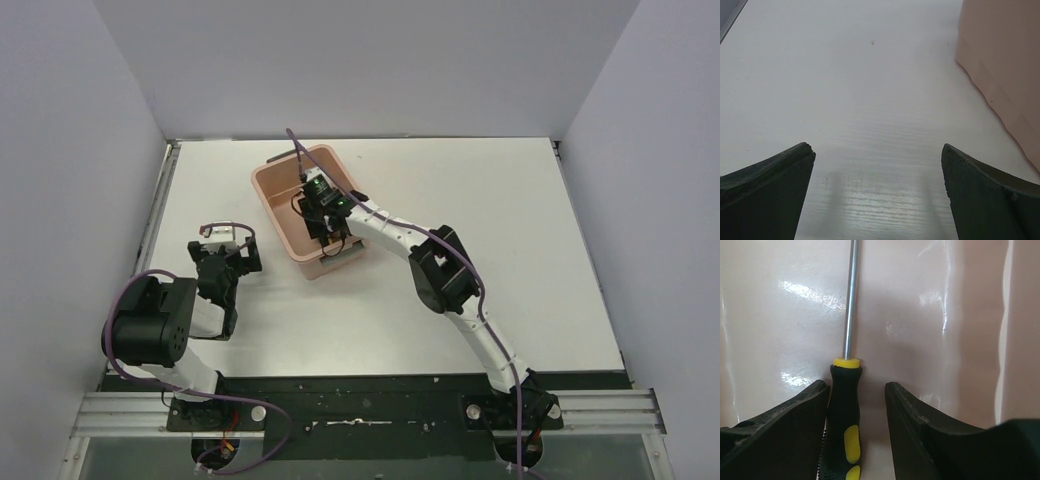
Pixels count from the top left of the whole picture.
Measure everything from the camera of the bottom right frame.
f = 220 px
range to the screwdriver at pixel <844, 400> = 12.8 centimetres
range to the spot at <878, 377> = 14.0 centimetres
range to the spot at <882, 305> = 13.2 centimetres
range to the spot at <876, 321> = 13.3 centimetres
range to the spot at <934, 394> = 14.3 centimetres
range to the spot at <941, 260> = 13.2 centimetres
